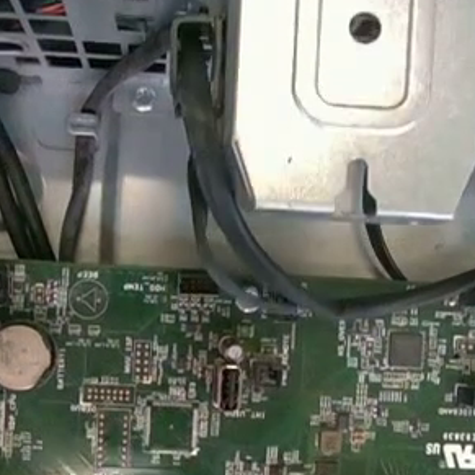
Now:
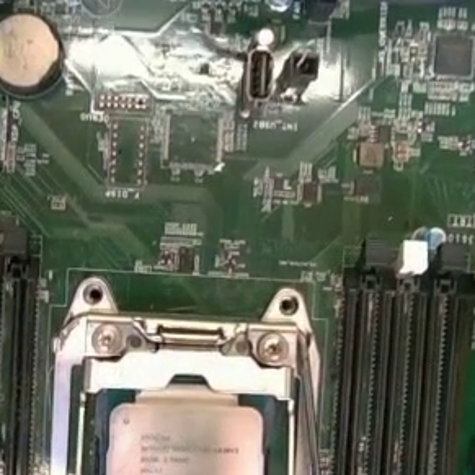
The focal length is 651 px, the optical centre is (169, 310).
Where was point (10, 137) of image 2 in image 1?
[8, 426]
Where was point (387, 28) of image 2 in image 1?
[346, 325]
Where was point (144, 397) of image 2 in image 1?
out of view
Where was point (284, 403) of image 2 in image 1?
out of view
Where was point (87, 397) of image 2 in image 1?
out of view
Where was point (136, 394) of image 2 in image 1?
out of view
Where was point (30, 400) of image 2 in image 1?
out of view
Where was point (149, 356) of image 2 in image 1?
out of view
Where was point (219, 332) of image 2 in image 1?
out of view
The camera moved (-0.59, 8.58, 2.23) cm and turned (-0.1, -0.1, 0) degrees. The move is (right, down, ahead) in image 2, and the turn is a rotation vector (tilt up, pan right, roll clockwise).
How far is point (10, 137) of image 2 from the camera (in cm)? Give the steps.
Match in image 1: (8, 426)
Lens distortion: small
Without the rotation = (8, 426) rotated by (0.1, 0.1, 0) degrees = (9, 425)
Shift in y = 425 - 137 = 288 px
Pixels from centre = 425 - 310 = 115 px
Depth = (focal length · move down - pixels from centre · move ahead) / shift = (651 · 8.58 - 115 · 2.23) / 288 = (5585.58 - 256.45) / 288 = 5329.13 / 288 = 18.5 cm
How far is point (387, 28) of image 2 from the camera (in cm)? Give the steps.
Match in image 1: (346, 325)
Lens distortion: small
Without the rotation = (346, 325) rotated by (0.1, 0.1, 0) degrees = (347, 324)
Shift in y = 324 - 28 = 296 px
Pixels from centre = 324 - 310 = 14 px
Depth = (focal length · move down - pixels from centre · move ahead) / shift = (651 · 8.58 - 14 · 2.23) / 296 = (5585.58 - 31.22) / 296 = 5554.36 / 296 = 18.8 cm
